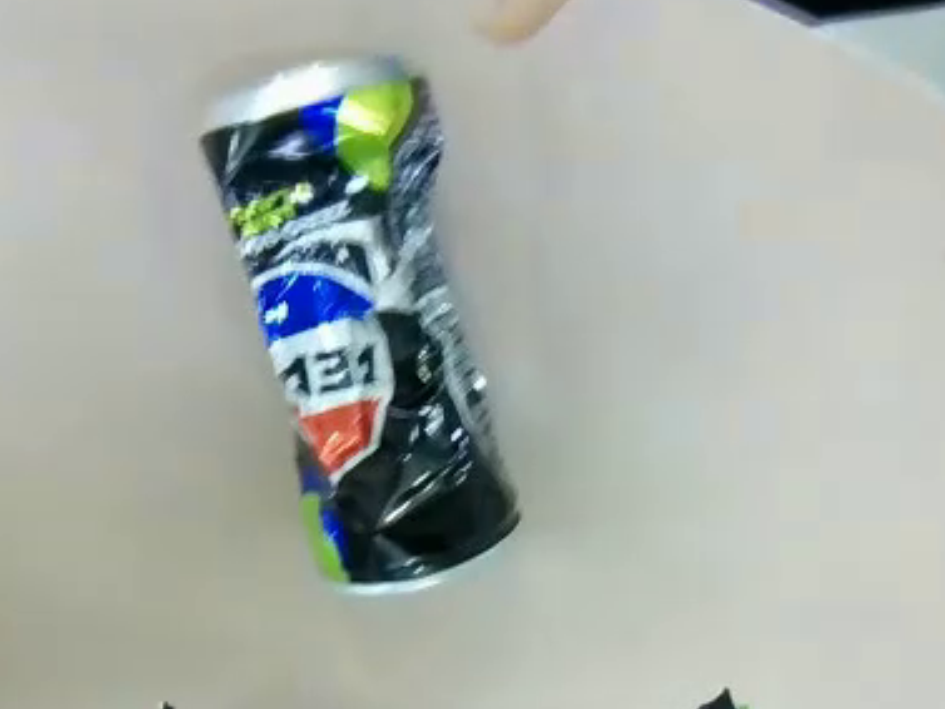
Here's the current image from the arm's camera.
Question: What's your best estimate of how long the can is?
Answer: About 11 cm.

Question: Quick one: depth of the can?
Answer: About 19 cm.

